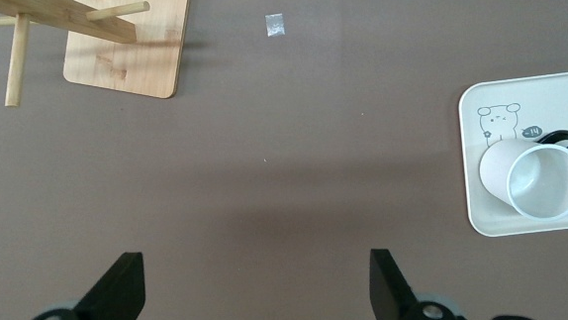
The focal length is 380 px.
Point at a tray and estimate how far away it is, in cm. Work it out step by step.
Pixel: (517, 94)
Edge pixels: (525, 77), (539, 232)
Span in the image = √((539 − 525)² + (232 − 77)²) = 156 px
Actual span ≈ 22.1 cm
Depth = focal length × actual span ÷ span in the image = 380 × 22.1 ÷ 156 = 53.8 cm
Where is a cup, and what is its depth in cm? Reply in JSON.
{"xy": [532, 179], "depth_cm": 54.0}
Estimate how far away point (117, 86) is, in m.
0.540
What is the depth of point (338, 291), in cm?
55.9
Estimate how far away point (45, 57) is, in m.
0.549
